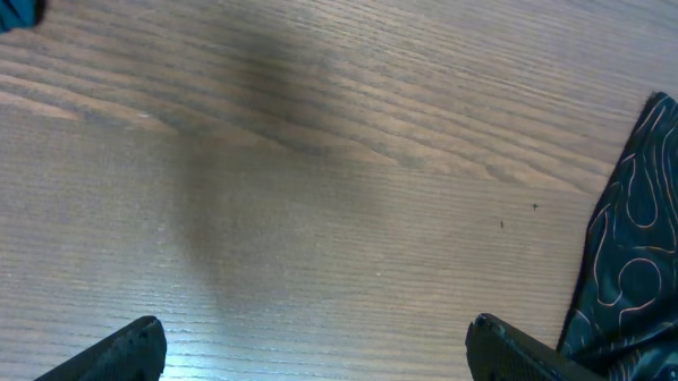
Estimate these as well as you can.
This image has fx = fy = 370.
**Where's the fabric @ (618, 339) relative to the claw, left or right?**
Right

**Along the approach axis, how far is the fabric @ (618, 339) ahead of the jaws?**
15.5 centimetres

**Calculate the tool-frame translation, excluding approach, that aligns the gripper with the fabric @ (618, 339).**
25.2 centimetres right and 16.4 centimetres down

